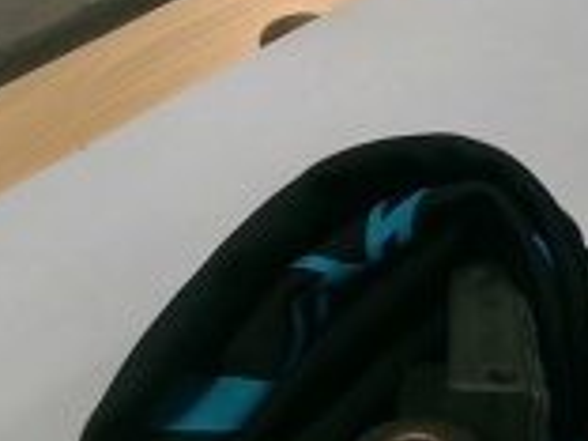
What is the distance between the camera and pixel (390,84), in millimetres? Reply in plain English. -> It's about 449 millimeters away.
What's the 3D distance pixel (182,163) to pixel (382,69), in millimetres? Reply in plain English. -> Estimated: 120 millimeters.
Tell me if pixel (201,122) is nearer to the camera than 900 millimeters. Reply YES or NO. -> YES
Is pixel (333,130) nearer the camera than pixel (73,401), or is it the reverse? Reply in plain English. -> Pixel (73,401), it seems.
Report the depth value at pixel (182,163). Report lengths in millimetres. Reply in plain English. -> Estimated at 430 millimeters.
I need to know: is pixel (382,69) over 740 millimeters from the camera? Reply YES or NO. -> NO
How far off is pixel (47,122) from whoever took this picture, in millimetres? Reply in plain English. -> The camera is 492 millimeters from pixel (47,122).
dist pixel (333,130) to pixel (390,84), in millimetres? Reply in plain English. -> About 45 millimeters, straight-line.
